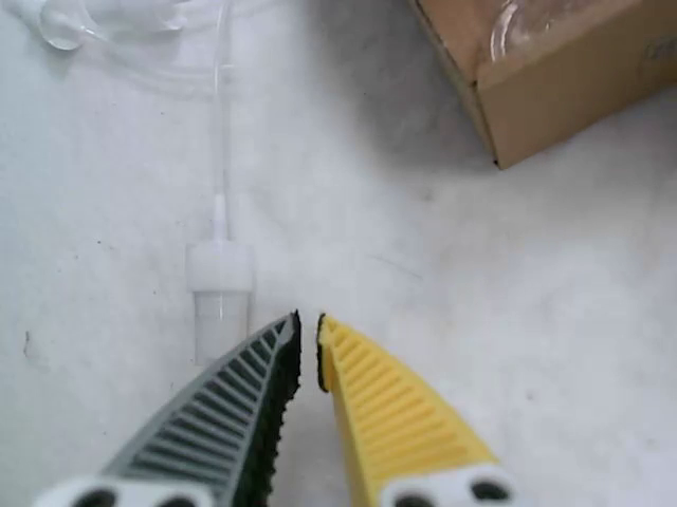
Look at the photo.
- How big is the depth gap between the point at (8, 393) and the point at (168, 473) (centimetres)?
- 16.4 cm
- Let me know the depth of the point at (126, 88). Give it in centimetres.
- 24.1 cm
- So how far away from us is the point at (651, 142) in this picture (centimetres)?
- 13.4 cm
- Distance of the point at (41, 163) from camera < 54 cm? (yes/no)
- yes
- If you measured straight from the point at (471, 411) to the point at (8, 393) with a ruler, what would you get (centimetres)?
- 23.3 cm
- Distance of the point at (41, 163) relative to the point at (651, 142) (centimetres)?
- 28.2 cm
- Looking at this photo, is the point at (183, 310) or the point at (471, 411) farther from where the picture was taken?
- the point at (183, 310)
